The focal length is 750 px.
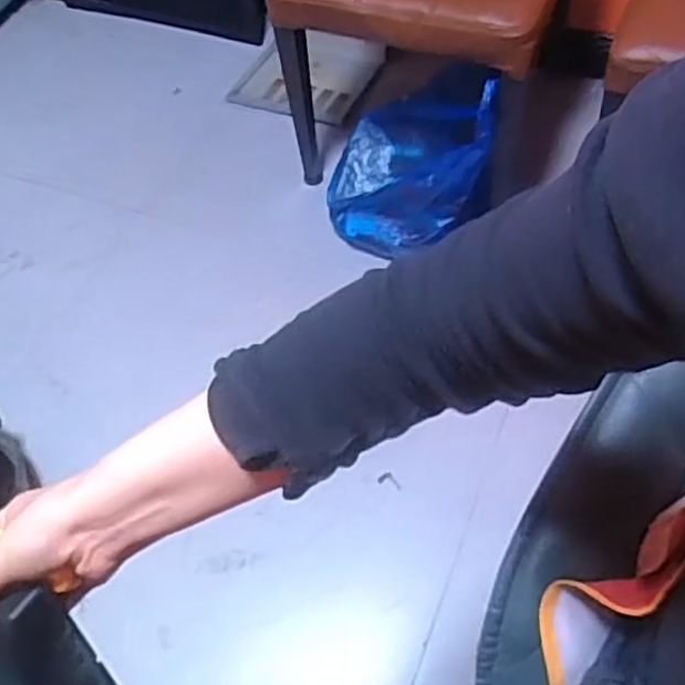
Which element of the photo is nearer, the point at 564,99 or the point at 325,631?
the point at 325,631

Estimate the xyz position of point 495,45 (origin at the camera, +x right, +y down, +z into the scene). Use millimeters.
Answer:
(211, -411, 999)

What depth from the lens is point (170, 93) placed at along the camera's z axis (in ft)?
5.20

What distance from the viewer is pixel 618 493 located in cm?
52.2

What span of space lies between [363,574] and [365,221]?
1.900ft

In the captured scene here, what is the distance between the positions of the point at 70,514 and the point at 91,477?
0.02 m

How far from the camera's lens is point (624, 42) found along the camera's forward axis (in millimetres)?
1018

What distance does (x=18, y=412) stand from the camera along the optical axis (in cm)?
124.6

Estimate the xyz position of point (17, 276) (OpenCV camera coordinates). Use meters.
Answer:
(-0.581, -0.124, 1.377)

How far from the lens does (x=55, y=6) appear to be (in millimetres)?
1798

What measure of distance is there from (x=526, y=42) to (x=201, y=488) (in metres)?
0.81

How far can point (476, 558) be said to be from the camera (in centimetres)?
105.5

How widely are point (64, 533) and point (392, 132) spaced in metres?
1.03

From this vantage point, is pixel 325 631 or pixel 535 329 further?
pixel 325 631

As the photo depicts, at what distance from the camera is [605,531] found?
20.27 inches

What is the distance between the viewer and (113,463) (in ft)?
1.30

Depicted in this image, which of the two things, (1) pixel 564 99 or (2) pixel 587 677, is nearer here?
(2) pixel 587 677

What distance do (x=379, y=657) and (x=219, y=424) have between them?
741mm

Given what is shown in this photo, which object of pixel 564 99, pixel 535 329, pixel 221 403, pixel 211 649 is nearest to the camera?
pixel 535 329

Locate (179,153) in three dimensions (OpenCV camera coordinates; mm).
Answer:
(-328, -388, 1520)

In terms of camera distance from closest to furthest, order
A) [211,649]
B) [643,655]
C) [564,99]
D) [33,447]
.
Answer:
[643,655] < [211,649] < [33,447] < [564,99]

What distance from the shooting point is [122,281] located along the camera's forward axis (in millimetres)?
1375

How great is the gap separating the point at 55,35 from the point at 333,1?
3.183 ft
